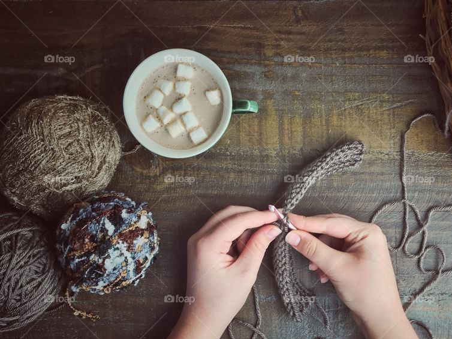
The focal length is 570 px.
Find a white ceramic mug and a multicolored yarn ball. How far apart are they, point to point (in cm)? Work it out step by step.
White ceramic mug: pixel (181, 58), depth ≈ 59.0 cm
Multicolored yarn ball: pixel (105, 244), depth ≈ 56.0 cm
Offset across the image ≈ 20.4 cm
Depth offset = 59.0 - 56.0 = 3.0 cm
Total distance = √(offset across the image² + depth offset²) = √(20.4² + 3.0²) = 20.6 cm
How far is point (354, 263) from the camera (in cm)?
60.5
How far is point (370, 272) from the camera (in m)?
0.608
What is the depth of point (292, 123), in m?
0.651
